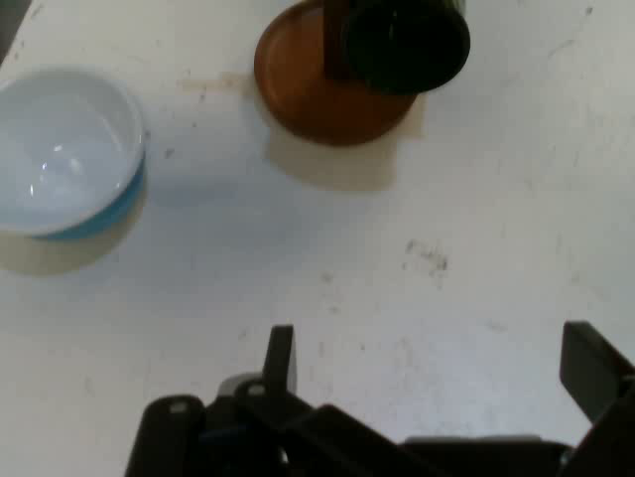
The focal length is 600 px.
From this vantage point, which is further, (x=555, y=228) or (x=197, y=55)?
(x=197, y=55)

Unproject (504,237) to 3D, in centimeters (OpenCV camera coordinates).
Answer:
(14.7, -0.1, 47.4)

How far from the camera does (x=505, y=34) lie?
1.803 feet

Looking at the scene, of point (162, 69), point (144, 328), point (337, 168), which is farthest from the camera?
point (162, 69)

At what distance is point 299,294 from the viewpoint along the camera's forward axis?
46.4 centimetres

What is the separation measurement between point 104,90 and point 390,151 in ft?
0.780

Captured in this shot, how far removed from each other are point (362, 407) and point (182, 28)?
38.7 centimetres

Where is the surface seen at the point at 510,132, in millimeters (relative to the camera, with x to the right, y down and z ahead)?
(163, -89, 511)

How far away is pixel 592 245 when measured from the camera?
468 mm

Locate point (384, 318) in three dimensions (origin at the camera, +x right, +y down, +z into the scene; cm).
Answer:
(5.0, 6.1, 45.3)

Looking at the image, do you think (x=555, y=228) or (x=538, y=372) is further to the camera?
(x=555, y=228)

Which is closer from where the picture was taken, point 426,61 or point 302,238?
point 426,61

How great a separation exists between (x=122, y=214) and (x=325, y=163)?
173 millimetres

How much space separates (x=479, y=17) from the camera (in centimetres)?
55.8

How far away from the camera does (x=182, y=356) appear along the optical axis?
1.475ft

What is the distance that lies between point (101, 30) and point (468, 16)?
0.346 m

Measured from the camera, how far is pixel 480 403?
426 millimetres

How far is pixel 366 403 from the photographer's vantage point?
42.9cm

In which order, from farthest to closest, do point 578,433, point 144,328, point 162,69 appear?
point 162,69 > point 144,328 > point 578,433

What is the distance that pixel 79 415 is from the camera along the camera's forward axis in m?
0.435

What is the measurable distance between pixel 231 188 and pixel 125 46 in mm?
187

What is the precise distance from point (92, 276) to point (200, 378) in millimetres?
123

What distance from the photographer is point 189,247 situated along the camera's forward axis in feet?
1.591
